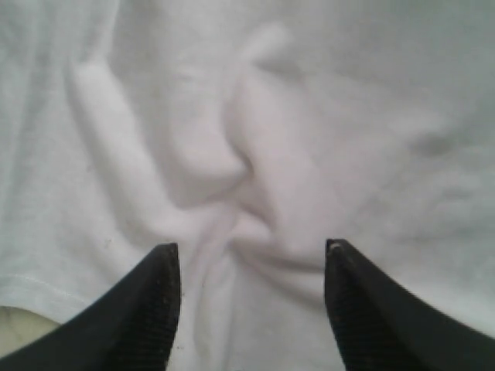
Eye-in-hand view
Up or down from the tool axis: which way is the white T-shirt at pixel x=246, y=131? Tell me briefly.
The gripper should go up.
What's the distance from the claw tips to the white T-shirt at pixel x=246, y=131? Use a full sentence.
The separation between the fingertips and the white T-shirt at pixel x=246, y=131 measures 6.3 cm.
